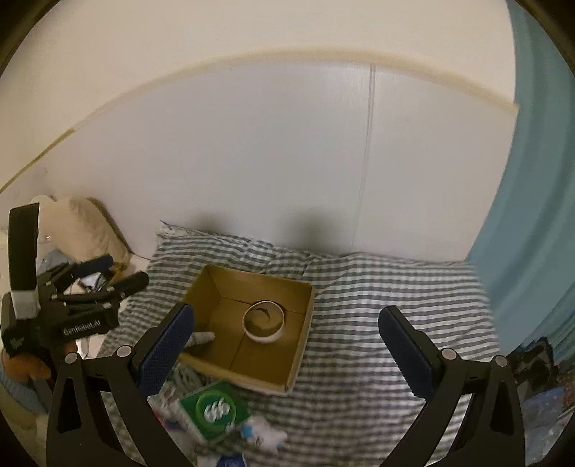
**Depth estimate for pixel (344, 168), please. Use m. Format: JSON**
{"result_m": 0.387}

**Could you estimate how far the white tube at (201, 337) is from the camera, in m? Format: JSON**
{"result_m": 0.360}

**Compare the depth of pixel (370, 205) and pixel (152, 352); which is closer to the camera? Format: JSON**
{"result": "pixel (152, 352)"}

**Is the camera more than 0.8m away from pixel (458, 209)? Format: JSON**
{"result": false}

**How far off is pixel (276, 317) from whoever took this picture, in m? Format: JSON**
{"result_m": 0.418}

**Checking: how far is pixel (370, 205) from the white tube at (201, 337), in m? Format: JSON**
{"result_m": 0.415}

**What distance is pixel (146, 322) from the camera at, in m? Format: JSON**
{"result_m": 0.404}

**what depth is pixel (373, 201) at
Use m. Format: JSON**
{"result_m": 0.415}

